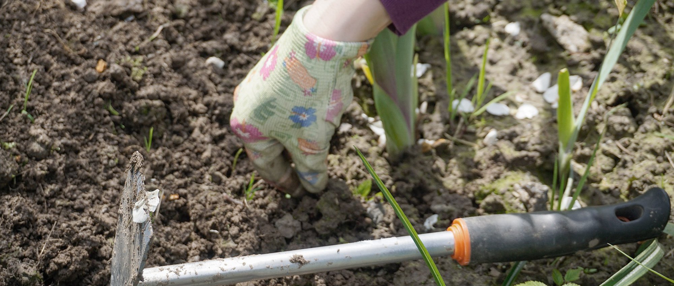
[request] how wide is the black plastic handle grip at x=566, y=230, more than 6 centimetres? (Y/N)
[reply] N
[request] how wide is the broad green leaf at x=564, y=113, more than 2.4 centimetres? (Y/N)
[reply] N
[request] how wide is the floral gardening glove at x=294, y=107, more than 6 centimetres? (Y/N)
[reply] Y
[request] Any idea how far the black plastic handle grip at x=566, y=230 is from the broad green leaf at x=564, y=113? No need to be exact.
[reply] Approx. 11 centimetres
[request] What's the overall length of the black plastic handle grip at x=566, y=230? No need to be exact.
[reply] Approx. 16 centimetres
